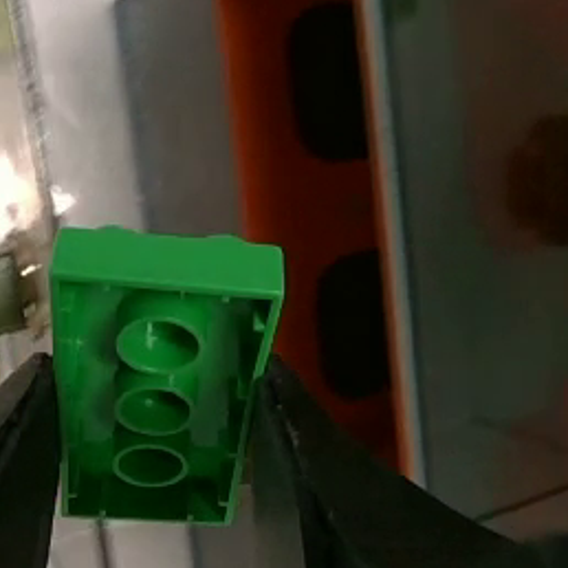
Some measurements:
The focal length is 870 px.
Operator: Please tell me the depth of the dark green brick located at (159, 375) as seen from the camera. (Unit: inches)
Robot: That's 5.2 inches.
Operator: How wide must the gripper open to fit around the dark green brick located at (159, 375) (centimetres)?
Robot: It measures about 3.1 centimetres.
